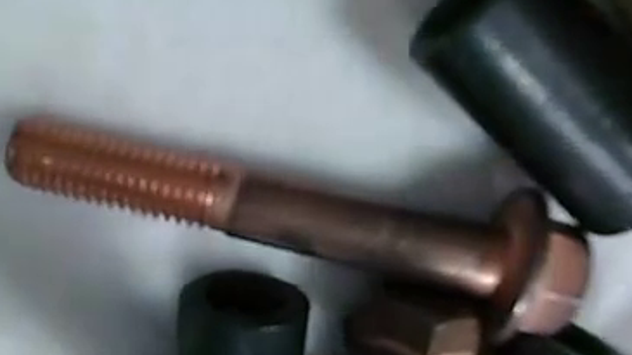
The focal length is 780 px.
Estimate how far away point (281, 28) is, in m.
0.092
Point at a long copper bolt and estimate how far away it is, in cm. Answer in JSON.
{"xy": [523, 262], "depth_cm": 8.9}
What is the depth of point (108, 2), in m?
0.091
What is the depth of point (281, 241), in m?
0.093
